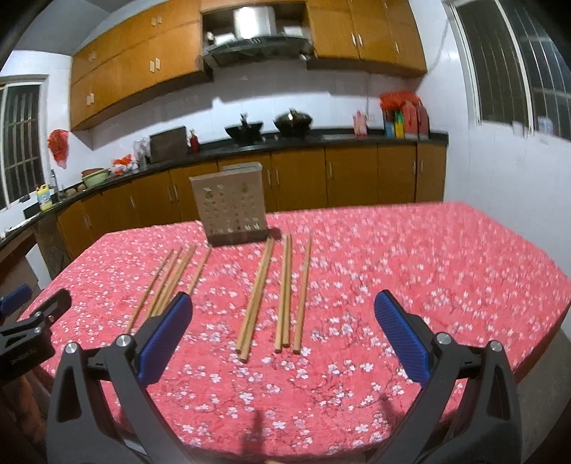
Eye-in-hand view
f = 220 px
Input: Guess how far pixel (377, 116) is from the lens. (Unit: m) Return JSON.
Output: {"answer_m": 1.874}
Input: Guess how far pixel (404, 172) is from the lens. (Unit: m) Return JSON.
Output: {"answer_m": 1.559}
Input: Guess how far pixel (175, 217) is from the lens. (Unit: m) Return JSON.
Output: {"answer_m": 1.577}
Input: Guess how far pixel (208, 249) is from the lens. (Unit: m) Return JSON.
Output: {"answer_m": 0.424}
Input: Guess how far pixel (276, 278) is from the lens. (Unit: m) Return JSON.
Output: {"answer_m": 0.323}
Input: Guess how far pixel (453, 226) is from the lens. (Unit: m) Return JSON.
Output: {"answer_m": 0.419}
